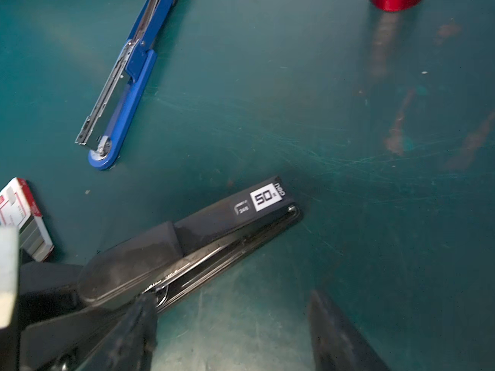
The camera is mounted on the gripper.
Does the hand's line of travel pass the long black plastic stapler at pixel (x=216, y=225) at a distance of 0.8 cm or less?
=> no
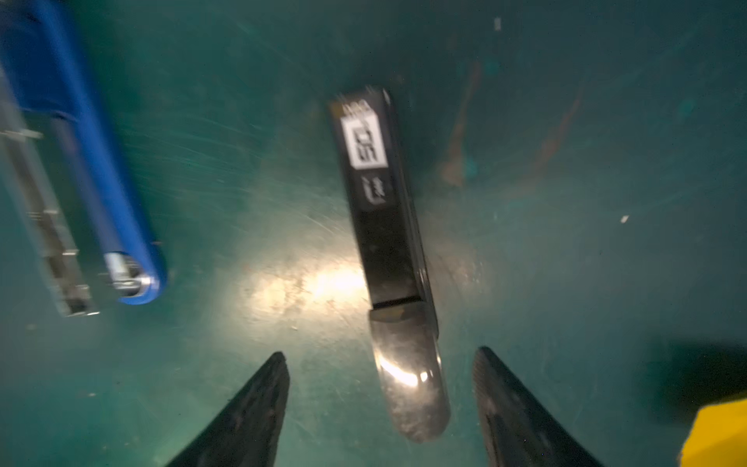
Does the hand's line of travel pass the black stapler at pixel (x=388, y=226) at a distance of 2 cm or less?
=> no
